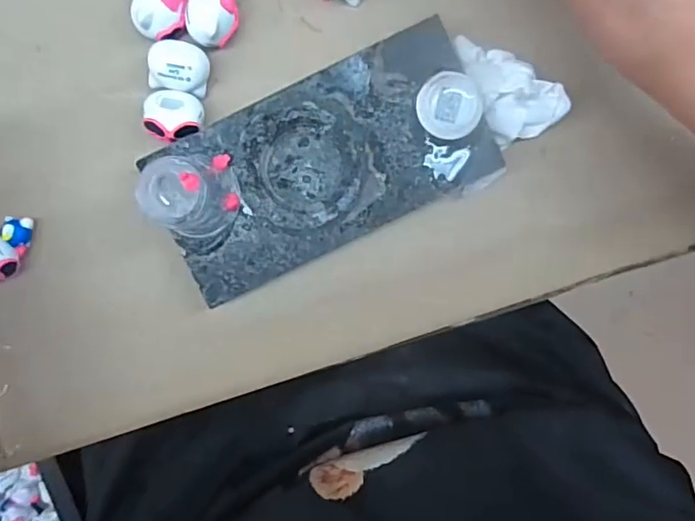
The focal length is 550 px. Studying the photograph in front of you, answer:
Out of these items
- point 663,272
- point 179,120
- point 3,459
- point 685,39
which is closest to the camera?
point 685,39

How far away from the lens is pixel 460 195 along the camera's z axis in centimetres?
26.0

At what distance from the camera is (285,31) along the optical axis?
261 mm

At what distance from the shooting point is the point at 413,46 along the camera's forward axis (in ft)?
0.792

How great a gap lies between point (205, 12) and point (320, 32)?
0.053 m

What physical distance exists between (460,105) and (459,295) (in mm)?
93

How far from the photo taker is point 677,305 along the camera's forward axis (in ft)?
3.692

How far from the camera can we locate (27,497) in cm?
50.2

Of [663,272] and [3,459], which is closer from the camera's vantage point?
[3,459]

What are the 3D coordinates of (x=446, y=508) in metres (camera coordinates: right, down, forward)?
(0.036, 0.091, 0.203)

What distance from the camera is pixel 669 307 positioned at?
1137 millimetres

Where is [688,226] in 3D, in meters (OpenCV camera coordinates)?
(0.173, -0.017, 0.279)

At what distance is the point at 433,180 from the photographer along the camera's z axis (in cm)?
24.6

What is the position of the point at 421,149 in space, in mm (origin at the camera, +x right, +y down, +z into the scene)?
(33, -49, 245)

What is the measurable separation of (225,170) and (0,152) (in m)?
0.107

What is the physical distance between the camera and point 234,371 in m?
0.271

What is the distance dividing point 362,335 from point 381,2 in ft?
0.529

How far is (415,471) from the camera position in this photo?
22.2cm

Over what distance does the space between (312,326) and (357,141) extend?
3.59 inches

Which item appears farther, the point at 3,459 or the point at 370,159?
the point at 3,459

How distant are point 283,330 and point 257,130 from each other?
0.095 meters

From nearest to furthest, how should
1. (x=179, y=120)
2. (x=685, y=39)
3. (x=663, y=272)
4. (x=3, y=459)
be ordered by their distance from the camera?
(x=685, y=39) → (x=179, y=120) → (x=3, y=459) → (x=663, y=272)

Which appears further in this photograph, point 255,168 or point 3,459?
point 3,459
